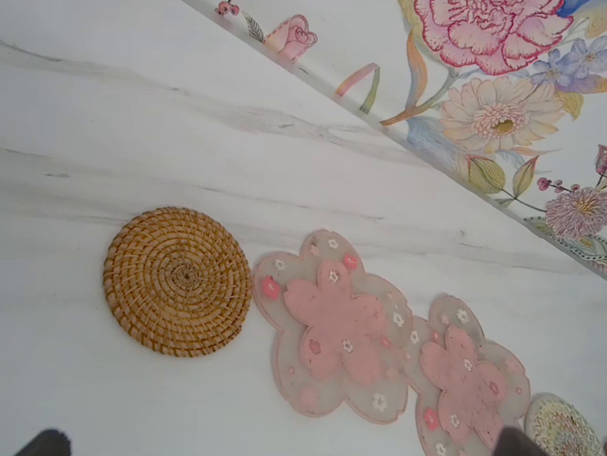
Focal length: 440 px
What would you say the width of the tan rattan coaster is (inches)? 4.1 inches.
